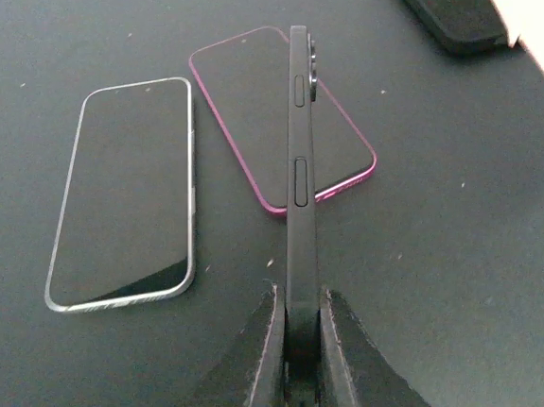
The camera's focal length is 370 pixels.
the silver-framed phone at 124,195 width estimate = 7.6 centimeters
depth reading for the black phone at 300,143 = 10.5 centimeters
the black case or the silver-framed phone at 124,195 farther away = the black case
distance between the black phone at 300,143 and the black case at 441,1 = 26.4 centimeters
